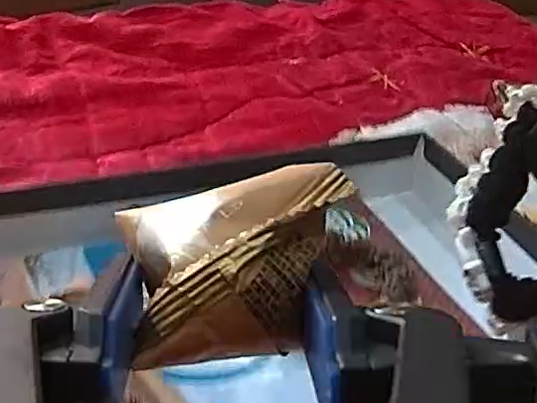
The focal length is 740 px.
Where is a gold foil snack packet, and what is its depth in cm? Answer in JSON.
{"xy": [229, 255], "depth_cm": 13.6}
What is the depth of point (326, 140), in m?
0.48
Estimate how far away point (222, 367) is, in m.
0.29
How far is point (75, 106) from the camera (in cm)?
49.2
